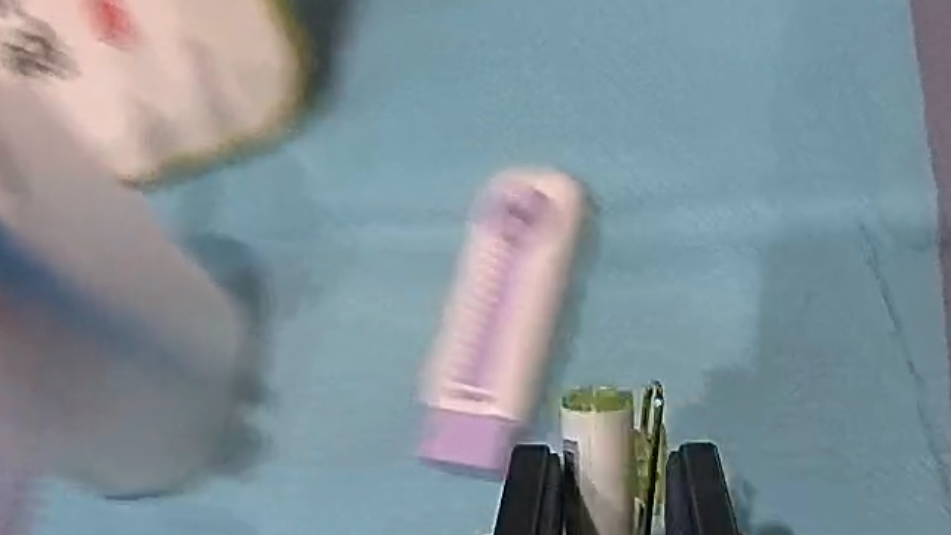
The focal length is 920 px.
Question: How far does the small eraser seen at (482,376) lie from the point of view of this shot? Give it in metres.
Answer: 0.202

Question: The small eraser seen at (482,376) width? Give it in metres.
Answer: 0.027

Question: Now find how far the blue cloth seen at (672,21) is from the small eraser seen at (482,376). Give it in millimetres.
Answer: 128

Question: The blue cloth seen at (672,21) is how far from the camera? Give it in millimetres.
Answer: 271

